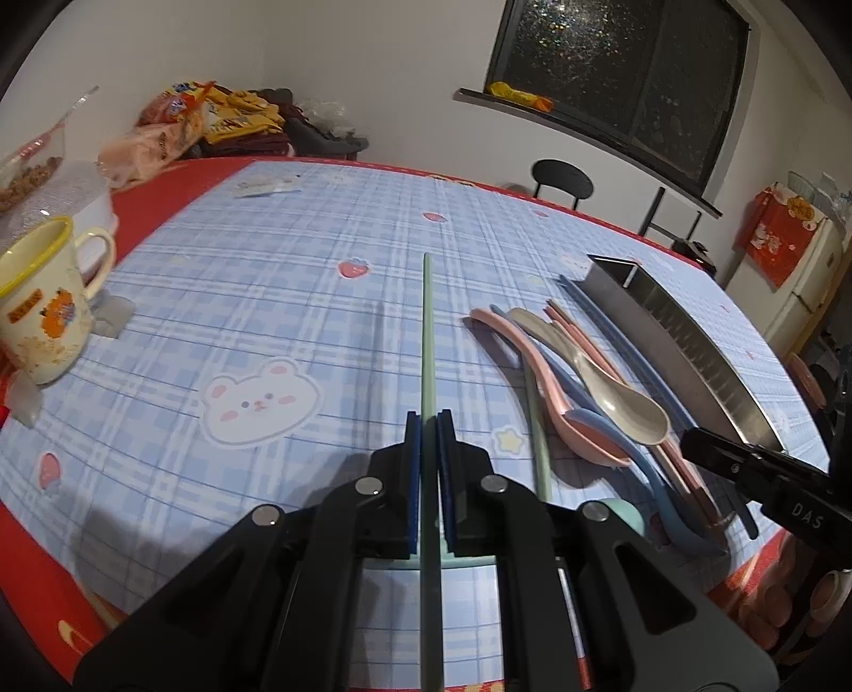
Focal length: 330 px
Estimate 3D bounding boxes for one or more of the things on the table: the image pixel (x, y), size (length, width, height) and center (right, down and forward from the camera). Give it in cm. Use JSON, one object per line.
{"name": "pink spoon", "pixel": [592, 446], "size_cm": [12.0, 2.4, 2.0], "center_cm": [6.7, 3.5, 17.9]}

